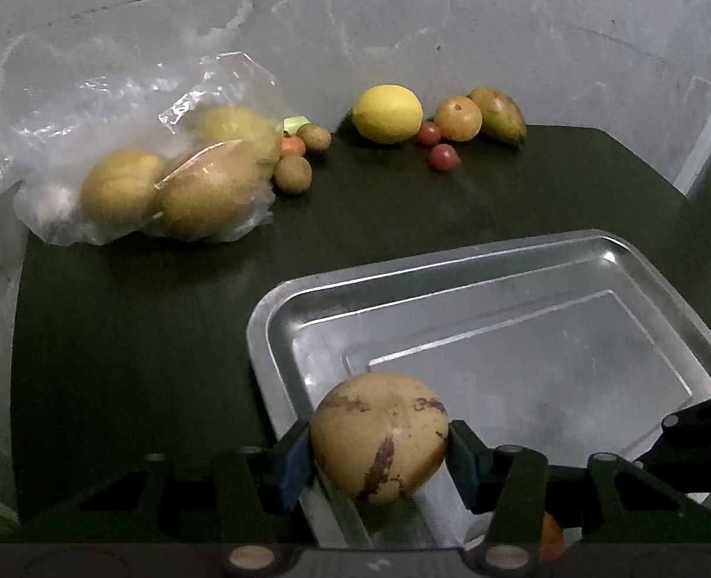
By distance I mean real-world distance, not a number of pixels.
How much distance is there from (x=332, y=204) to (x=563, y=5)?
0.343 meters

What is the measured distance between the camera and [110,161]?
227 millimetres

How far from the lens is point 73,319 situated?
209 millimetres

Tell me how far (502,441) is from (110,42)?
1.158 ft

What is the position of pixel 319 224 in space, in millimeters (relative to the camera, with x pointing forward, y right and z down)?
(279, -24, -42)

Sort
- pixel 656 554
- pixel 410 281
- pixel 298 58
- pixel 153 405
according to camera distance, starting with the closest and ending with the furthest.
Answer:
pixel 656 554 < pixel 153 405 < pixel 410 281 < pixel 298 58

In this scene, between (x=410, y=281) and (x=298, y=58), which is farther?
(x=298, y=58)

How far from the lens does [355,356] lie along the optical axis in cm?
21.3

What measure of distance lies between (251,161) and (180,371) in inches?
5.08

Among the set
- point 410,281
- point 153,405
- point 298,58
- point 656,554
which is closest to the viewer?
point 656,554

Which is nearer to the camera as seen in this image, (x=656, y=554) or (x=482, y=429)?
(x=656, y=554)

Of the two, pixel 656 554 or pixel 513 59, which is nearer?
pixel 656 554

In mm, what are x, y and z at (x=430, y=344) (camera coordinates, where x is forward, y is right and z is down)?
(223, 40, 29)

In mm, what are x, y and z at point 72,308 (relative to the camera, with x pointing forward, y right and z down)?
(214, -169, 9)

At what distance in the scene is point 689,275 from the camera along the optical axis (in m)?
0.299

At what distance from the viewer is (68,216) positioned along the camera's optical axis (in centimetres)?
23.2

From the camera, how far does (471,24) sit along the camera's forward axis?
1.103 ft

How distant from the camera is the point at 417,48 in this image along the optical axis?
1.109ft

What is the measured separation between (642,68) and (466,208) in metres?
0.431

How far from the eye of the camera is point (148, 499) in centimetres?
7.1

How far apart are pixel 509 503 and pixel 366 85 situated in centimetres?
35.6

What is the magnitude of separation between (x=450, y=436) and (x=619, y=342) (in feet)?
0.591

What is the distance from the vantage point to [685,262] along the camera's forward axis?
312 mm
